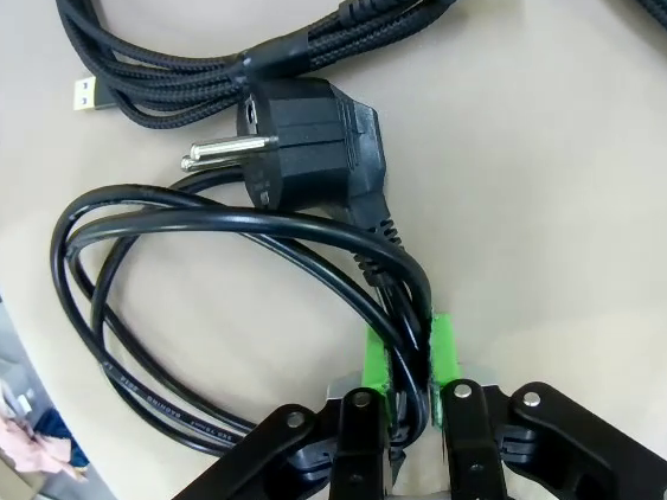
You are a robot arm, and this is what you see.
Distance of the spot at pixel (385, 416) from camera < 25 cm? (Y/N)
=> Y
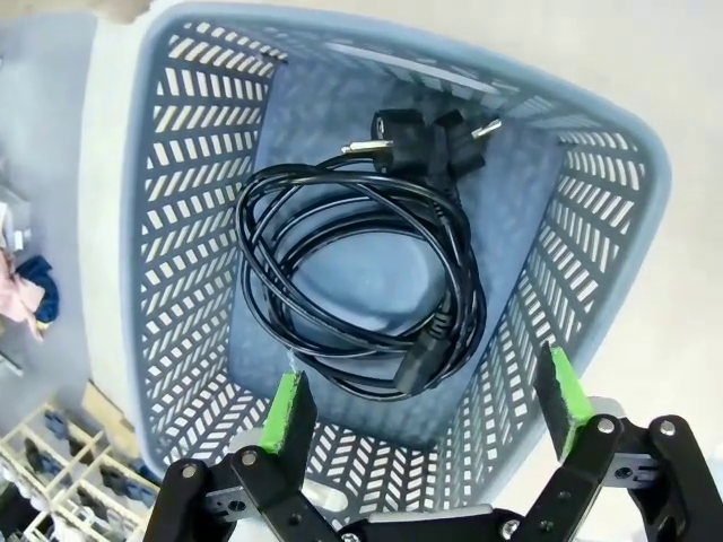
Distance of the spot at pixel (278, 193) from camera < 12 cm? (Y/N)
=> N
